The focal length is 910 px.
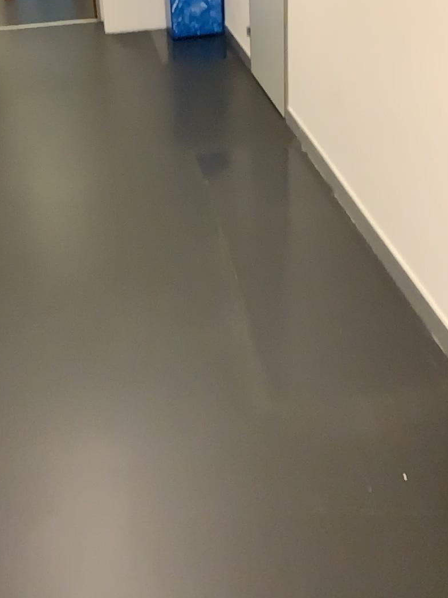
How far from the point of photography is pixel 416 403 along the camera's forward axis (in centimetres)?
245

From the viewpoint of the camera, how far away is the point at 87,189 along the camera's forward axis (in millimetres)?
3836

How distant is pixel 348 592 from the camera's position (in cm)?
190

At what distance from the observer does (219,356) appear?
2.68 m

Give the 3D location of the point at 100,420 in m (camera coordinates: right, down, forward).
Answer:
(-0.33, 0.32, 2.42)

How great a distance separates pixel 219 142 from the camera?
4.34 meters

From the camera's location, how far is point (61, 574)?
1.95 m

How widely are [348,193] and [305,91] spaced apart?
30.0 inches

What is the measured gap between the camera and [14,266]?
127 inches

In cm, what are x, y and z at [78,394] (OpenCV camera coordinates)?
(-40, 26, 253)

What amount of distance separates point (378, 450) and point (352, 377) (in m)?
0.32

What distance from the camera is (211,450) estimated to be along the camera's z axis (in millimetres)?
2305

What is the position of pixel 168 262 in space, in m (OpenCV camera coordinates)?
(-0.20, -0.13, 3.21)

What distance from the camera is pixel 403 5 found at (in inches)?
105
